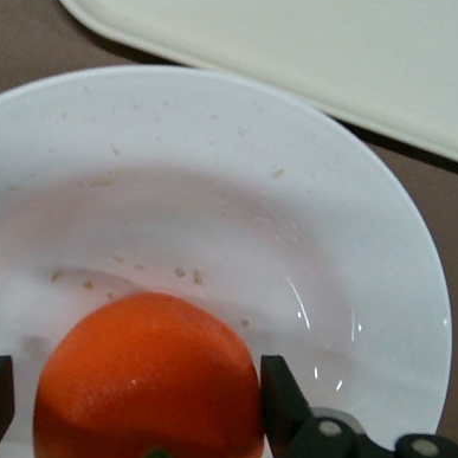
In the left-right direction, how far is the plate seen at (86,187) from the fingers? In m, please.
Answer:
0.017 m left
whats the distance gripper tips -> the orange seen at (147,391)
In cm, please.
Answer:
4.2 cm
